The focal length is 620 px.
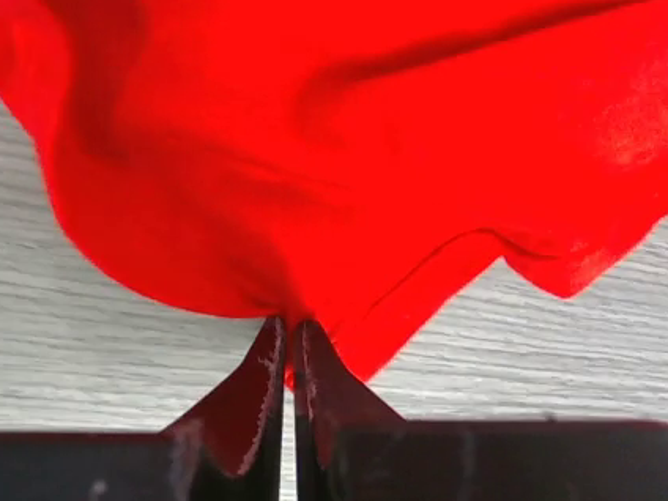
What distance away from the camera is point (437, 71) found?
0.127 m

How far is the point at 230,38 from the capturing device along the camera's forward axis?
11.6 centimetres

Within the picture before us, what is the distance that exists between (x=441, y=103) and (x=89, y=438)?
0.110 meters

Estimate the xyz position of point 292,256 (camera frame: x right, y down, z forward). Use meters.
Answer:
(-0.009, 0.001, 0.136)

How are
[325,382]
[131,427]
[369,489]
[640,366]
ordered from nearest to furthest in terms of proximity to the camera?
1. [369,489]
2. [325,382]
3. [131,427]
4. [640,366]

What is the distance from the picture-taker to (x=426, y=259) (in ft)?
0.494

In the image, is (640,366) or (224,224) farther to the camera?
(640,366)

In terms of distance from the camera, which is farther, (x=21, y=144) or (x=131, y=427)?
(x=131, y=427)

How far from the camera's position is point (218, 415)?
0.090 metres

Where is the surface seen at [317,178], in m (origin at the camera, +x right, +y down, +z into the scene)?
(-0.004, -0.015, 0.131)

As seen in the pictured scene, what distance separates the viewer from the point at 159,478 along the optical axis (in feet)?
0.108

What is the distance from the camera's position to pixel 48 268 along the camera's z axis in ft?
0.423

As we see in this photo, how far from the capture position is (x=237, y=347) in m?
0.151

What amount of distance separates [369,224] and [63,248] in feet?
0.217

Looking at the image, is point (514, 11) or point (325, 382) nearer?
point (325, 382)

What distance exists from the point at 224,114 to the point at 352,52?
0.092ft

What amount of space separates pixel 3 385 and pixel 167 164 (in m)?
0.067

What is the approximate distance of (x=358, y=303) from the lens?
0.149 m

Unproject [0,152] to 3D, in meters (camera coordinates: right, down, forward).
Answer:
(-0.064, -0.019, 0.116)

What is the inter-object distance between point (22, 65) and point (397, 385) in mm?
119

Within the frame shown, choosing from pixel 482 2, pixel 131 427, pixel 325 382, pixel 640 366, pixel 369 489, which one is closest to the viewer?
pixel 369 489

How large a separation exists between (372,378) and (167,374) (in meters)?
0.054

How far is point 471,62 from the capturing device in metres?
0.128
